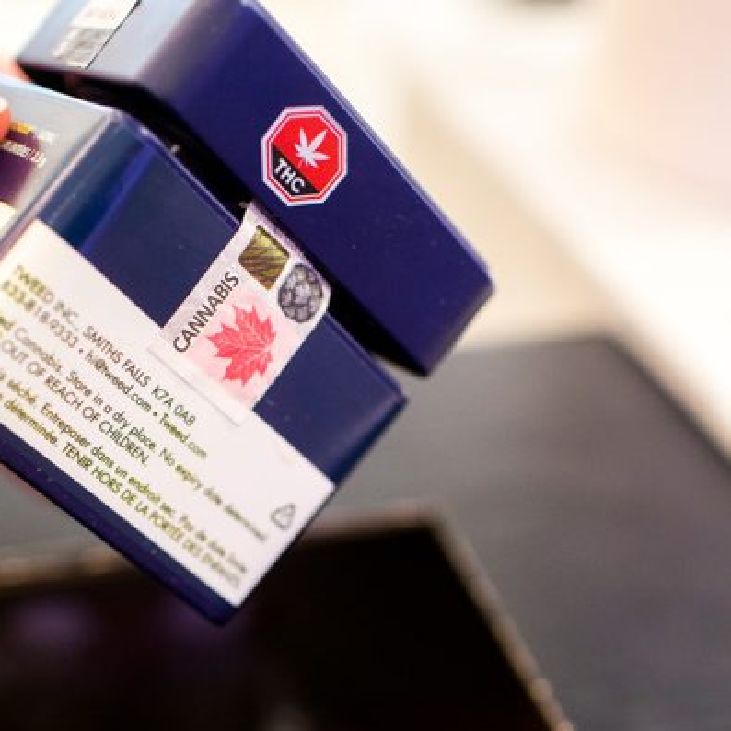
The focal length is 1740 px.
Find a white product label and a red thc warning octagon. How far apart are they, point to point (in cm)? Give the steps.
White product label: pixel (126, 417), depth: about 23.4 cm
Red thc warning octagon: pixel (304, 155), depth: about 23.2 cm
Offset across the image: about 4.2 cm
Depth offset = 23.4 - 23.2 = 0.2 cm
Distance = sqrt(offset across the image^2 + depth offset^2) = sqrt(4.2^2 + 0.2^2) = 4.2 cm
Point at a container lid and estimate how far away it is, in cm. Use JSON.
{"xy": [273, 148], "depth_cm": 23.0}
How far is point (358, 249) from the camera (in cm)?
24.1
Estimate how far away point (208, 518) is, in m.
0.24
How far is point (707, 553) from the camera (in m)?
0.34
